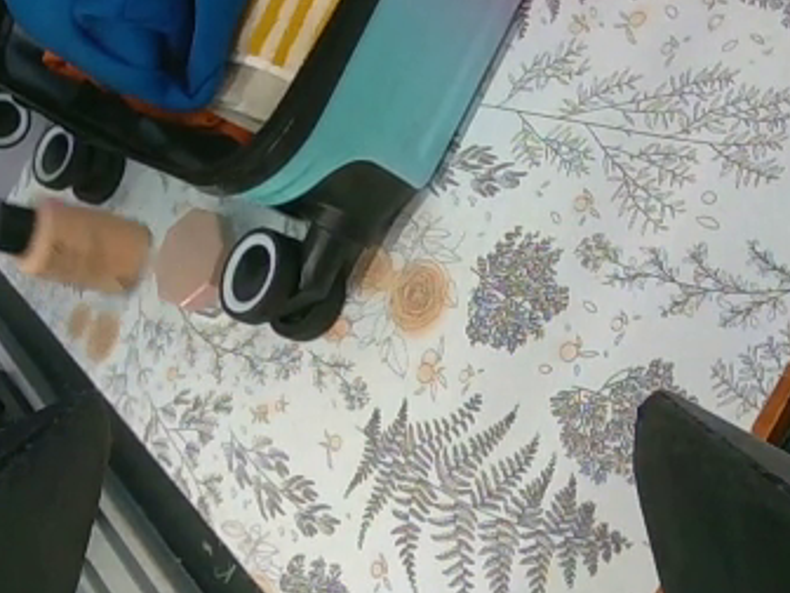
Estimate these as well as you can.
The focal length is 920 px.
- If the camera image were mistakenly flipped horizontally, would the black caster wheel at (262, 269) appear to the left or right of the gripper? Answer in JSON.
- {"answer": "right"}
- Which vertical line of a 3x3 composition grid lies farther from the black caster wheel: right or left? Answer in JSON.
- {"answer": "right"}
